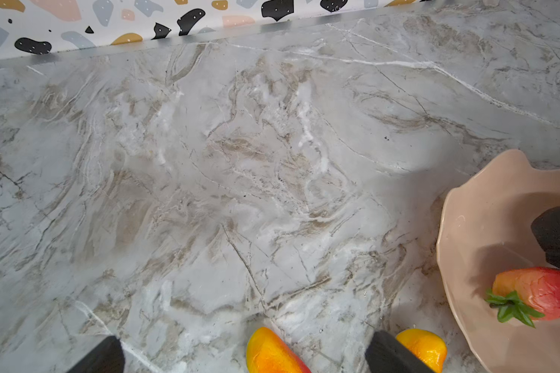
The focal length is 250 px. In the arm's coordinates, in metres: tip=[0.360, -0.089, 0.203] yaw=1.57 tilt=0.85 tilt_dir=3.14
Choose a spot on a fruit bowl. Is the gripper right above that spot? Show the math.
Fruit bowl: at (481, 242)
Spot straight below the gripper: (242, 328)
Offset right in the picture ≈ 0.282 m
Offset up in the picture ≈ 0.085 m
Picture right, in the arm's axes = (cos(yaw), sin(yaw)) = (cos(1.57), sin(1.57)) = (0.001, 1.000)
Picture up, in the arm's axes = (-sin(yaw), cos(yaw)) = (-1.000, 0.001)
Move = offset right × picture right + offset up × picture up = 0.282 × (0.001, 1.000) + 0.085 × (-1.000, 0.001) = (-0.085, 0.282) m
New position = tip + move = (0.360, -0.089) + (-0.085, 0.282) = (0.275, 0.193) m
Length of the move = √((-0.085)² + 0.282²) = 0.295 m
Lined up (within 0.02 m)? 0.295 ≥ 0.02, so no
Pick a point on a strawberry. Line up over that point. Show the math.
Strawberry: at (539, 292)
Spot straight below the gripper: (242, 328)
Offset right in the picture ≈ 0.284 m
Offset up in the picture ≈ 0.030 m
Picture right, in the arm's axes = (cos(yaw), sin(yaw)) = (cos(1.57), sin(1.57)) = (0.001, 1.000)
Picture up, in the arm's axes = (-sin(yaw), cos(yaw)) = (-1.000, 0.001)
Move = offset right × picture right + offset up × picture up = 0.284 × (0.001, 1.000) + 0.030 × (-1.000, 0.001) = (-0.030, 0.284) m
New position = tip + move = (0.360, -0.089) + (-0.030, 0.284) = (0.330, 0.195) m
Length of the move = √((-0.030)² + 0.284²) = 0.286 m
Already lined up (within 0.02 m)? 0.286 ≥ 0.02, so no
